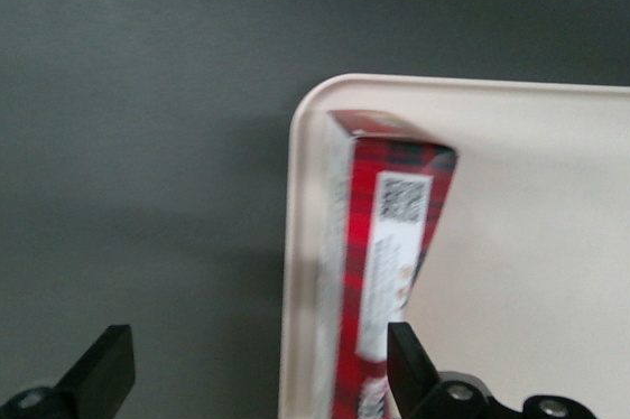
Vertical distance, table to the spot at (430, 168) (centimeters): 11.8
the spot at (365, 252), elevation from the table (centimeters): 11.4
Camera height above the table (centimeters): 26.5
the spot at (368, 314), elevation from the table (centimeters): 11.5
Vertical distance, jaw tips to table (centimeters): 11.9
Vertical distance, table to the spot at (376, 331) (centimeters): 11.5
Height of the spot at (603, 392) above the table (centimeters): 0.0
